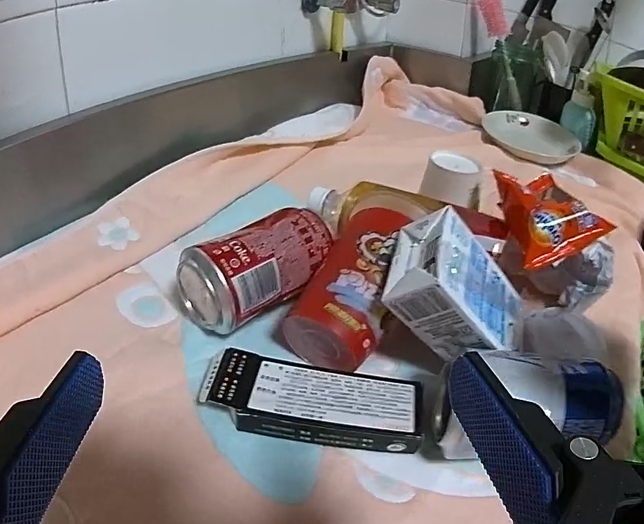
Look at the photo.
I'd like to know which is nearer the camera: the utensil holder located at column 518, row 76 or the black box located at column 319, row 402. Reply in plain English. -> Between the utensil holder located at column 518, row 76 and the black box located at column 319, row 402, the one closer to the camera is the black box.
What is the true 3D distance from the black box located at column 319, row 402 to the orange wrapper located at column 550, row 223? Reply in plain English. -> Straight-line distance, the black box located at column 319, row 402 to the orange wrapper located at column 550, row 223: 204 mm.
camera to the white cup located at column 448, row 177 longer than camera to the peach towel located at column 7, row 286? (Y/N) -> Y
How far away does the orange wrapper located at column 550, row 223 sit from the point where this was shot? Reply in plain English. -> The orange wrapper located at column 550, row 223 lies at roughly 286 mm from the camera.
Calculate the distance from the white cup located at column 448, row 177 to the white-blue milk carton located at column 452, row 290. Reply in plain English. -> The vector from the white cup located at column 448, row 177 to the white-blue milk carton located at column 452, row 290 has a length of 172 mm.
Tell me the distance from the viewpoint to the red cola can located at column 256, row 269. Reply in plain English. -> The camera sees the red cola can located at column 256, row 269 at a depth of 278 mm.
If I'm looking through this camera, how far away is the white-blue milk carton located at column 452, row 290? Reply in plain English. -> The white-blue milk carton located at column 452, row 290 lies at roughly 228 mm from the camera.
